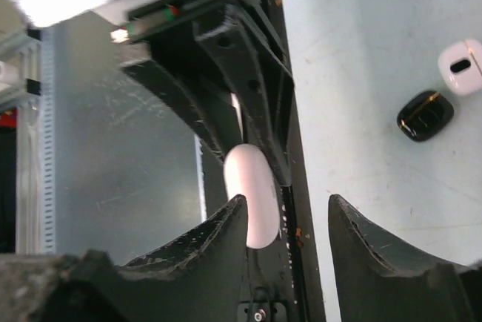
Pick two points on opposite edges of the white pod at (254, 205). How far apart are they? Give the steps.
Physical size ~ 6.6 cm
Edges: (241, 145), (263, 247)
Apparent size = sqrt((263 - 241)**2 + (247 - 145)**2) = 104 px
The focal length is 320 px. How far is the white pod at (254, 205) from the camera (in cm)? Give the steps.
Distance from the camera = focal length * physical size / apparent size = 320 * 6.6 / 104 = 20.3 cm
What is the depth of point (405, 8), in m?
0.37
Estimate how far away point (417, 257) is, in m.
0.08
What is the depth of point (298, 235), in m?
0.40
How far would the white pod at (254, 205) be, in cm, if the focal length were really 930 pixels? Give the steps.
Distance from the camera = focal length * physical size / apparent size = 930 * 6.6 / 104 = 59.0 cm
